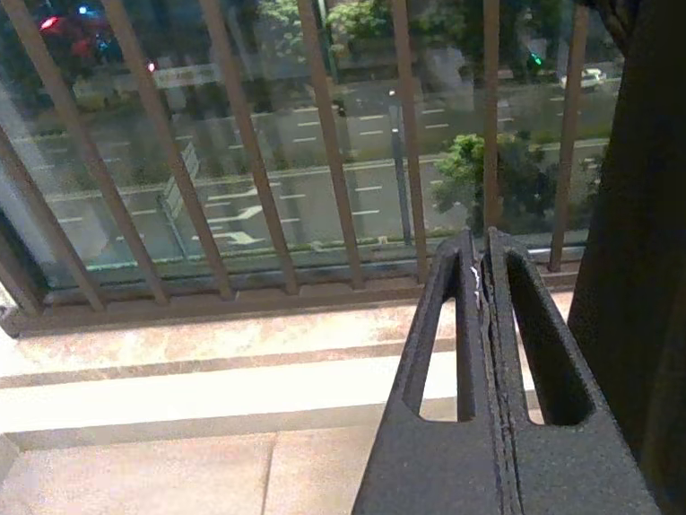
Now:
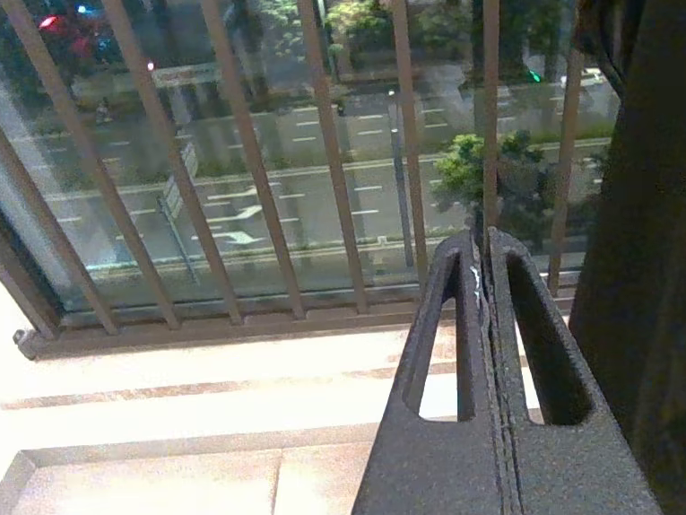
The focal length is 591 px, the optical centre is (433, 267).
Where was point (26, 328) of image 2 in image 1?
[8, 305]
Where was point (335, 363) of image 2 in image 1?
[331, 341]
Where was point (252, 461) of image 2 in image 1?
[244, 445]
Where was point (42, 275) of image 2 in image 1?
[29, 255]
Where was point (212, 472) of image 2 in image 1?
[203, 455]
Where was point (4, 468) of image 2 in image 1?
out of view
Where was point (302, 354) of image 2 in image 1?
[296, 332]
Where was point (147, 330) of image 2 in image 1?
[135, 307]
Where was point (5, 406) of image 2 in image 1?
out of view
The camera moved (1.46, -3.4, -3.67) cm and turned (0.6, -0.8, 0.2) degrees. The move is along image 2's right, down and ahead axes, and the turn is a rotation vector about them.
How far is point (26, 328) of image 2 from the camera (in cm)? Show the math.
Match in image 1: (8, 305)
Lens distortion: too large to triangulate
Estimated depth ≈ 114.8 cm
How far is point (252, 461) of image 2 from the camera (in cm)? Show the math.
Match in image 1: (244, 445)
Lens distortion: small
Corrected for the turn = (244, 445) rotated by (-0.6, 0.8, -0.2) degrees = (253, 452)
Parallax in y = 452 - 461 = -9 px, too small to triangulate
Estimated depth ≈ 126.3 cm
